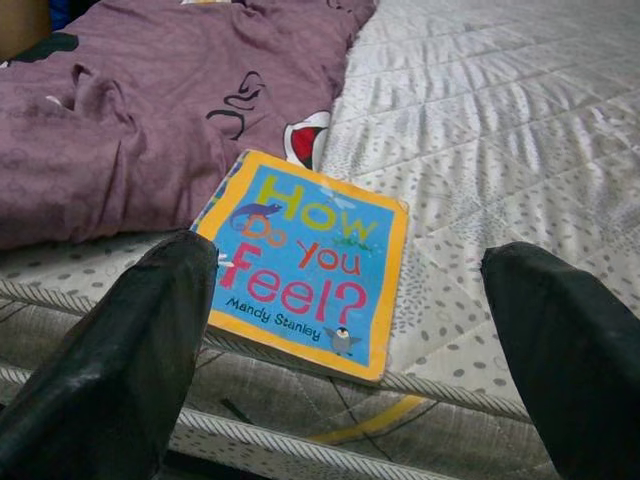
Checking the spot at (x=217, y=19) against the spot at (x=363, y=379), the one with less depth is the spot at (x=363, y=379).
The image puts the spot at (x=35, y=233) at a depth of 28cm.
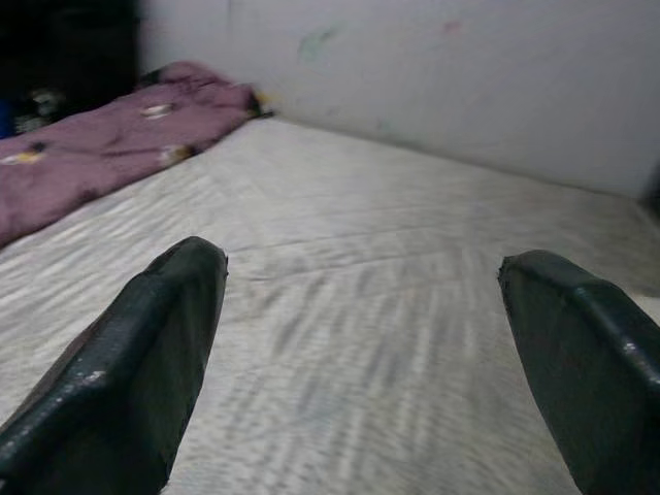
Checking the spot at (x=27, y=140) against the spot at (x=518, y=461), the one with less depth is the spot at (x=518, y=461).
The image puts the spot at (x=34, y=392) at a depth of 5cm.
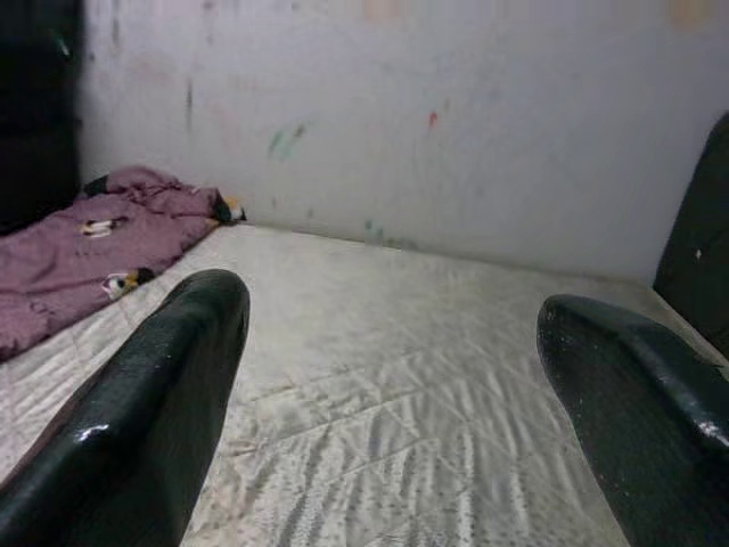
Checking the spot at (x=393, y=486) against the spot at (x=403, y=31), the one with less depth is the spot at (x=393, y=486).
The image puts the spot at (x=142, y=303) at a depth of 95cm.
